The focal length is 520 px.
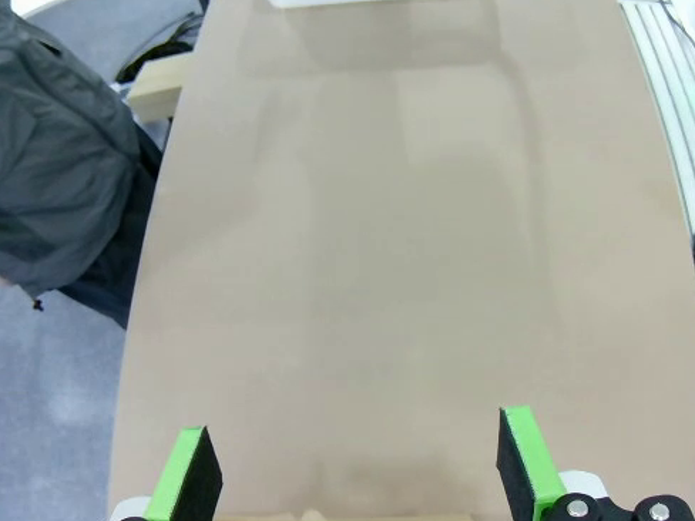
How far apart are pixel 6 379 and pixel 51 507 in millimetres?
528

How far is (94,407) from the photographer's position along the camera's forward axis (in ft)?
5.002

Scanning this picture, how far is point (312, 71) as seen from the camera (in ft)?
2.028

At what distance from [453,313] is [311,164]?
0.227 m

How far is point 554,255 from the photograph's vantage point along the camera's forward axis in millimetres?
478

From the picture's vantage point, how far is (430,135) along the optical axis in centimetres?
55.2

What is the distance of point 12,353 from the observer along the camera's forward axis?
166.0 centimetres

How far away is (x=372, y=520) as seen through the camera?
375 millimetres

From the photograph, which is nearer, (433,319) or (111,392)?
(433,319)

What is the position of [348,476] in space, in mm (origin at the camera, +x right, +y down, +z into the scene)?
(0, 193, 436)

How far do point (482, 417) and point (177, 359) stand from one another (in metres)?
0.306

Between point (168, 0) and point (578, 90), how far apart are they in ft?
7.228

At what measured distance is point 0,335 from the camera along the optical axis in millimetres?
1700

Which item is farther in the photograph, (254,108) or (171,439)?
(254,108)

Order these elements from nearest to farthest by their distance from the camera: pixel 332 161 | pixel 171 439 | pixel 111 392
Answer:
pixel 171 439 < pixel 332 161 < pixel 111 392

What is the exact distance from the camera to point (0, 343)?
1686 mm

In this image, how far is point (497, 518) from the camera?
0.399 metres

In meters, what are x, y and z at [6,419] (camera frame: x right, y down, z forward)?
(-1.268, 0.571, 1.566)

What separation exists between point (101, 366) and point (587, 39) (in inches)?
64.50

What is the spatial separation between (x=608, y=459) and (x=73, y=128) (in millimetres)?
742

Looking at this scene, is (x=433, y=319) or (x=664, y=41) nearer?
(x=433, y=319)

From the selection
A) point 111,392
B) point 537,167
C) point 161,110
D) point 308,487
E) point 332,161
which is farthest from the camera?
point 161,110

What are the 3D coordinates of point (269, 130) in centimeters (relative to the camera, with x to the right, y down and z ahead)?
(-9.1, -15.4, 59.4)
